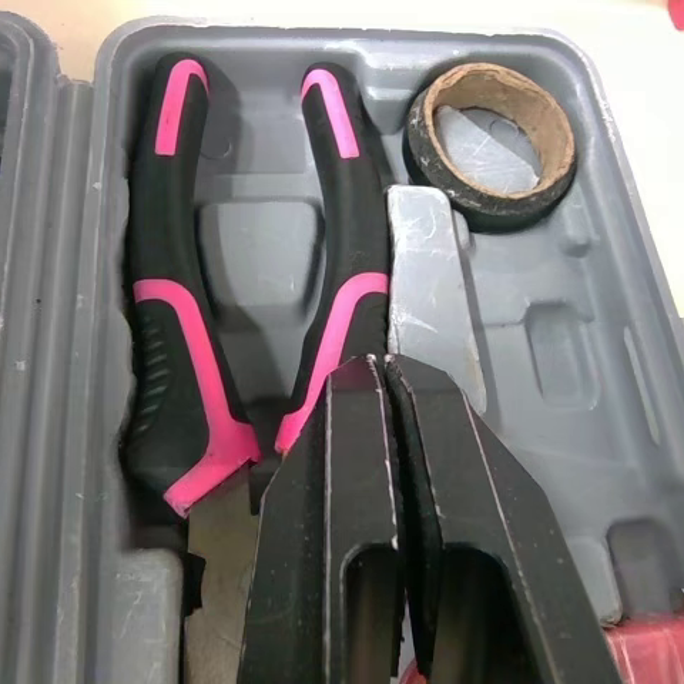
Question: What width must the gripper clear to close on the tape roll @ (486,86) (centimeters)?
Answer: The tape roll @ (486,86) is roughly 4.0 centimeters across.

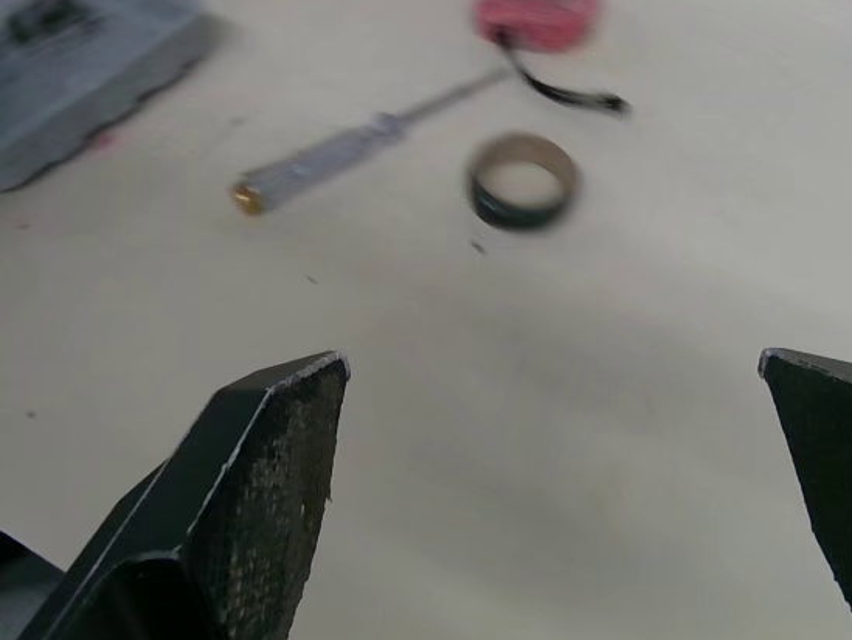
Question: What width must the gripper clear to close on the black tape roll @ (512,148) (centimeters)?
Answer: The black tape roll @ (512,148) is roughly 4.4 centimeters across.

